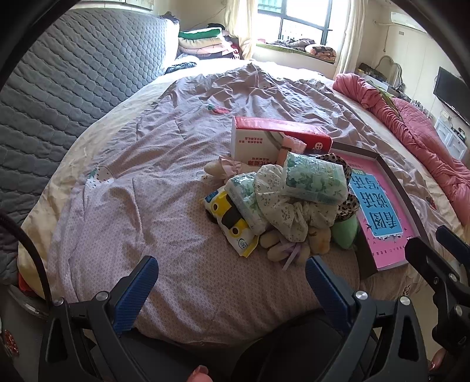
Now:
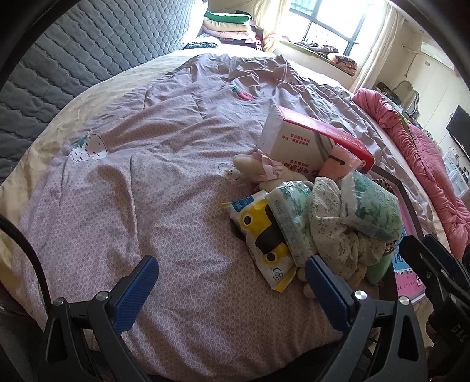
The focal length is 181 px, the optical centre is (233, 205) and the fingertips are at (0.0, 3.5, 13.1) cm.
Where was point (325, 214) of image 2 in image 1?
[267, 191]
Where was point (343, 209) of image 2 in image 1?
[281, 184]
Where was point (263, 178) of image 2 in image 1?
[225, 176]
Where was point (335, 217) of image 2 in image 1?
[276, 191]
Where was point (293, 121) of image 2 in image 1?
[246, 126]
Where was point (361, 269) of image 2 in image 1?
[319, 233]
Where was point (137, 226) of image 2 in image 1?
[142, 224]
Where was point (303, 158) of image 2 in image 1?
[262, 154]
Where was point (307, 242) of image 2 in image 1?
[257, 214]
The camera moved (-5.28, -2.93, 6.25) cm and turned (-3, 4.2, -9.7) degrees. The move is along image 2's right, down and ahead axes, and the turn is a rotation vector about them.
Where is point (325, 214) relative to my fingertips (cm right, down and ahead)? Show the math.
In image 1: (267, 191)
Lens distortion: too large to triangulate
Depth by eye ≈ 14.4 cm
Right of the camera ≈ 8.1 cm
Down from the camera ≈ 0.8 cm
Offset = (right, down, depth) − fingertips = (8.1, 0.8, 14.4) − (0.0, 3.5, 13.1) = (8.1, -2.7, 1.3) cm
Is that point where the fingertips would close? no
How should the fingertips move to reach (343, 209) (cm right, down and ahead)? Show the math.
In image 1: (281, 184)
Lens distortion: too large to triangulate
Depth by eye ≈ 13.8 cm
Right of the camera ≈ 9.7 cm
Down from the camera ≈ 0.4 cm
Offset = (right, down, depth) − fingertips = (9.7, 0.4, 13.8) − (0.0, 3.5, 13.1) = (9.7, -3.1, 0.7) cm
Is that point where the fingertips would close? no
